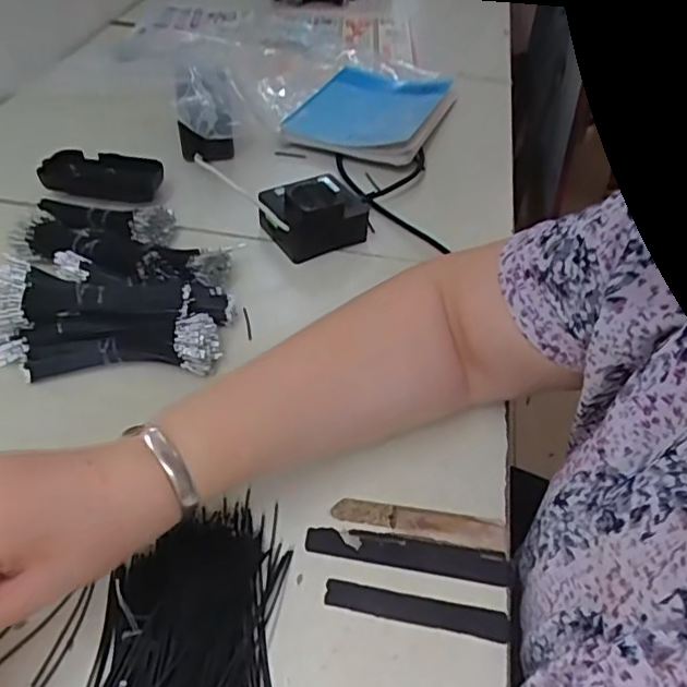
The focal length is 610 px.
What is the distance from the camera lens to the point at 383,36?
88.2cm

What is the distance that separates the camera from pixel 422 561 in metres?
0.346

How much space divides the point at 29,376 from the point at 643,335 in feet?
1.254

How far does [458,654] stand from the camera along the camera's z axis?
1.026 ft

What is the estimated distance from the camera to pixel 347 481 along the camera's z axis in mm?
381

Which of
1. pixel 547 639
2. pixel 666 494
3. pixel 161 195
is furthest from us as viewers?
pixel 161 195

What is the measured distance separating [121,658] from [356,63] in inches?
29.31

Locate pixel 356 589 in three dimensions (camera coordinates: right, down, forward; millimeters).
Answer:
(7, 135, 333)

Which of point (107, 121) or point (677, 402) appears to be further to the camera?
point (107, 121)

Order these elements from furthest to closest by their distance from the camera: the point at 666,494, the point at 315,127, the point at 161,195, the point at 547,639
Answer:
the point at 315,127 > the point at 161,195 > the point at 547,639 > the point at 666,494

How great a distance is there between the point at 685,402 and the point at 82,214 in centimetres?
49.1

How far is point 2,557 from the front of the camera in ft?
0.823

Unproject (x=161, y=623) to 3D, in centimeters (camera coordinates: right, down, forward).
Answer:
(-9.1, 14.0, 30.4)

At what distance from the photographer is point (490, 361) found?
1.256ft

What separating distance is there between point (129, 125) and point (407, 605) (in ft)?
2.124

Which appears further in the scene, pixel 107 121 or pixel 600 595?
pixel 107 121

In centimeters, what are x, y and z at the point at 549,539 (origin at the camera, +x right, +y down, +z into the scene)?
(10.6, 10.1, 31.6)

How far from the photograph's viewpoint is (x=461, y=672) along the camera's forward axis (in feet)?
1.009

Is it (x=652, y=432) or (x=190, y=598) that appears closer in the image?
(x=652, y=432)

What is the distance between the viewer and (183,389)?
43.2 centimetres

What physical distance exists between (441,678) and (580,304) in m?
0.200

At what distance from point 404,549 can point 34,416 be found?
266 millimetres

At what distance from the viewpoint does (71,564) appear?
0.892 feet
